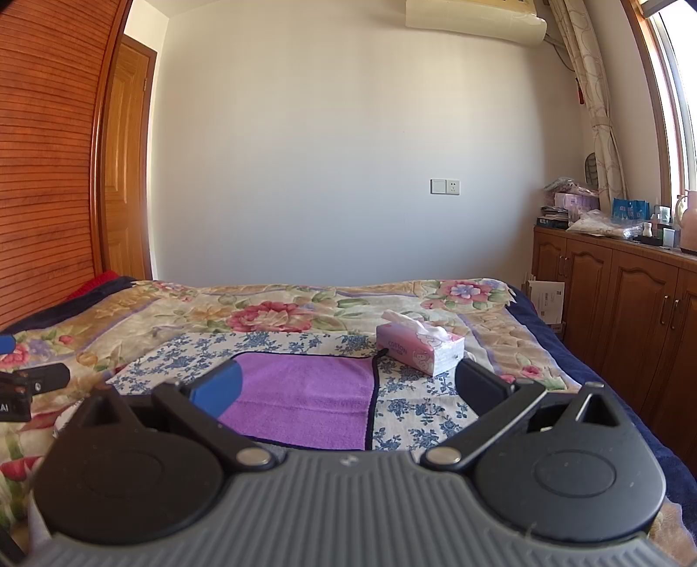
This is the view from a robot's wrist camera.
| the surface at 539,272 camera distance | 1659 mm |
| the surface at 339,151 vs the surface at 164,336 nearer camera | The surface at 164,336 |
| nearer to lens (the surface at 343,293 / the surface at 386,229) | The surface at 343,293 |
| depth margin the surface at 441,387 over the surface at 249,476 | 440 mm |
